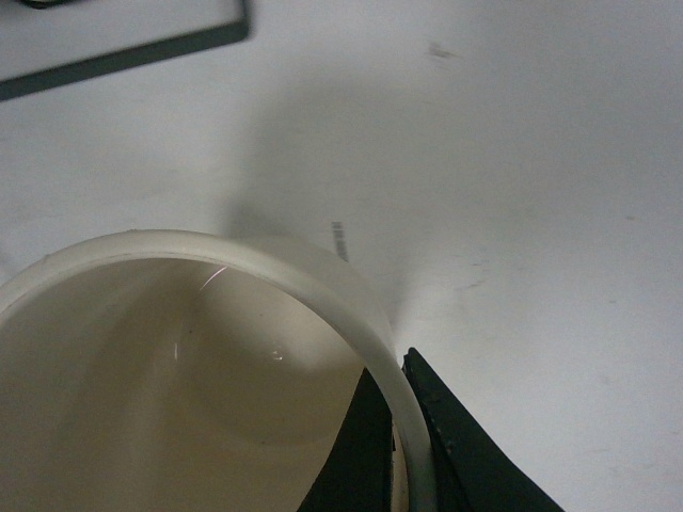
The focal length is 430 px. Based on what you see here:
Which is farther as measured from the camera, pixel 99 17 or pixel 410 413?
pixel 99 17

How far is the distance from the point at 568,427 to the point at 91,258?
0.618ft

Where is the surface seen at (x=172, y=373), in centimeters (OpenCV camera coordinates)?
(-6.2, 4.1, 15.4)

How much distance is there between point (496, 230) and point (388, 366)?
0.127m

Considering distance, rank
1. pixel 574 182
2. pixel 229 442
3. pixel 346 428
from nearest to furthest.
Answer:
pixel 346 428
pixel 229 442
pixel 574 182

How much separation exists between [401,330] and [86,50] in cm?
20.1

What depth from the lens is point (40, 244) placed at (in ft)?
0.699

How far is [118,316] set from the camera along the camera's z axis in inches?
4.58

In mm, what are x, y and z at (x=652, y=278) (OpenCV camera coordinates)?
(128, 7, 173)

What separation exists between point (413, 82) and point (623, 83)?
0.282 ft

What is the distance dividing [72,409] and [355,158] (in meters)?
0.139

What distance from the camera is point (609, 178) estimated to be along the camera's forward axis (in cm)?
17.5

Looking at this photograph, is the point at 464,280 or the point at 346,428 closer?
the point at 346,428

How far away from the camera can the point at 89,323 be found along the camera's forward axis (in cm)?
10.2

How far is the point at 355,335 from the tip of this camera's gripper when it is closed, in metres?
0.032

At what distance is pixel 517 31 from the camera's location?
0.179 meters

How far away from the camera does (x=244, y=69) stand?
196mm

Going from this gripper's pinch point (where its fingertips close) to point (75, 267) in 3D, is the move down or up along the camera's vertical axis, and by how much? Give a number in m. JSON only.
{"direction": "up", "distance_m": 0.021}

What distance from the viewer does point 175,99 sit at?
0.661ft

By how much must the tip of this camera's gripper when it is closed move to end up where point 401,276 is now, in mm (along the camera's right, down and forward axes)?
(18, -16, 87)

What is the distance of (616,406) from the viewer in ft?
0.575

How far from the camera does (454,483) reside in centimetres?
6.3

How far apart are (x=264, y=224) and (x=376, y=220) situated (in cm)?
5.1

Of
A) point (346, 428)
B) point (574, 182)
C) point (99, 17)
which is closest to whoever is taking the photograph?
point (346, 428)

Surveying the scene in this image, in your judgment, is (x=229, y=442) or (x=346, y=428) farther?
(x=229, y=442)

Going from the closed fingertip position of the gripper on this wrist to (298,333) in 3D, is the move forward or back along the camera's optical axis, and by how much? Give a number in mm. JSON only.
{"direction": "forward", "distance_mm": 67}

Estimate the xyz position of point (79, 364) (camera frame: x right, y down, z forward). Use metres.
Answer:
(-0.066, 0.026, 0.106)
